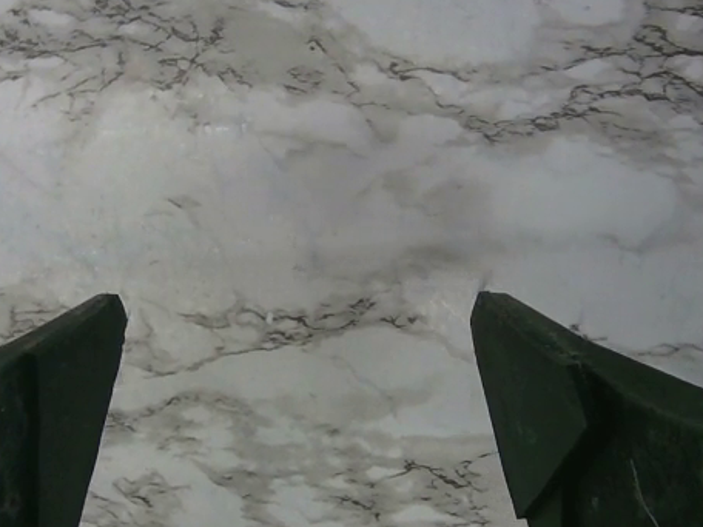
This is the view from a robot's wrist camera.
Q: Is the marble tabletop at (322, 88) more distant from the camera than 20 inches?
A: no
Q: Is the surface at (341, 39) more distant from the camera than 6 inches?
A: yes
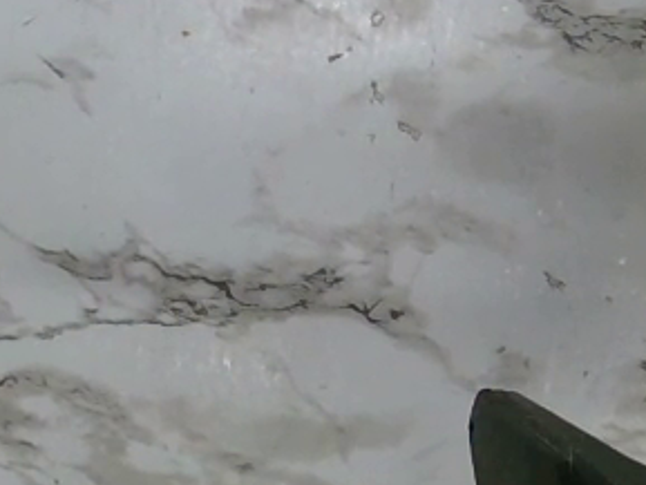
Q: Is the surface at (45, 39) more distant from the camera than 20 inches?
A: no
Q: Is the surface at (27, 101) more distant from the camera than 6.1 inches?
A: yes
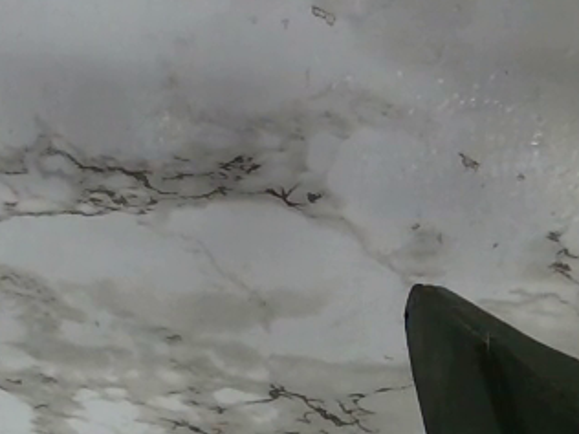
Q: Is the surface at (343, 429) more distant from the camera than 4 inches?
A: yes
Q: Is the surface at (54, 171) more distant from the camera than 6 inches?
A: yes
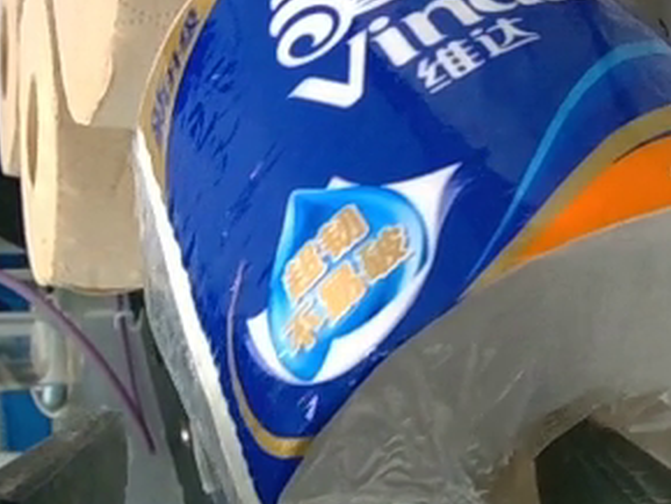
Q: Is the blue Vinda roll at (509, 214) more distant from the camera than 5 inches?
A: no
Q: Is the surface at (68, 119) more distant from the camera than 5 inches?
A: yes
